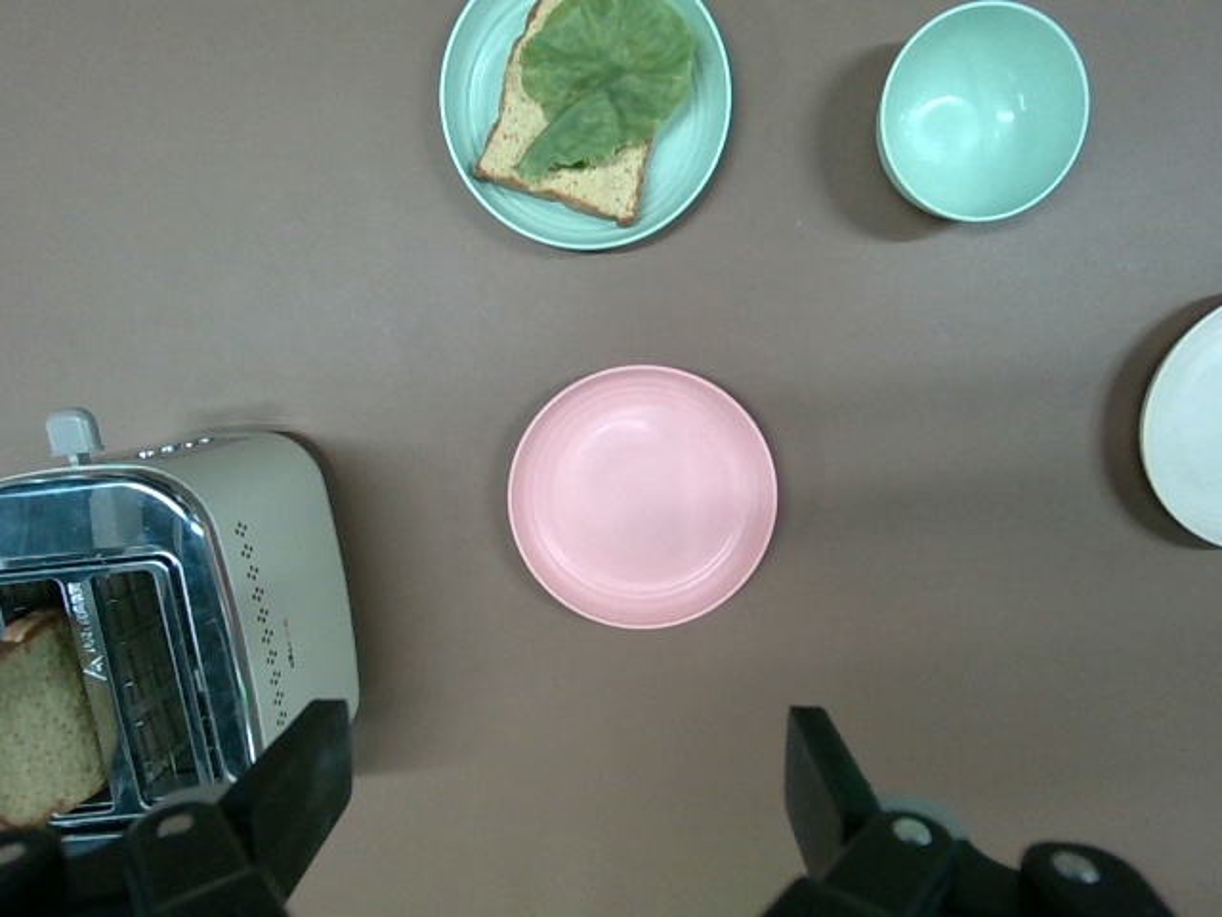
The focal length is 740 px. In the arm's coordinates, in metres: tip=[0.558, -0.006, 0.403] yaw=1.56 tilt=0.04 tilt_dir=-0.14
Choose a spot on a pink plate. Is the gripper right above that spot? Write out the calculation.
Pink plate: pixel (642, 478)
Spot straight below the gripper: (606, 482)
Gap right in the image ≈ 0.028 m
Gap up in the image ≈ 0.002 m
Image right, in the arm's axes = (cos(yaw), sin(yaw)) = (cos(1.56), sin(1.56)) = (0.011, 1.000)
Image up, in the arm's axes = (-sin(yaw), cos(yaw)) = (-1.000, 0.011)
Move = gap right · image right + gap up · image up = 0.028 · (0.011, 1.000) + 0.002 · (-1.000, 0.011) = (-0.002, 0.028) m
Target = tip + move = (0.558, -0.006) + (-0.002, 0.028) = (0.556, 0.022) m
Length of the move = √((-0.002)² + 0.028²) = 0.028 m
Lined up (within 0.02 m)? 0.028 ≥ 0.02, so no
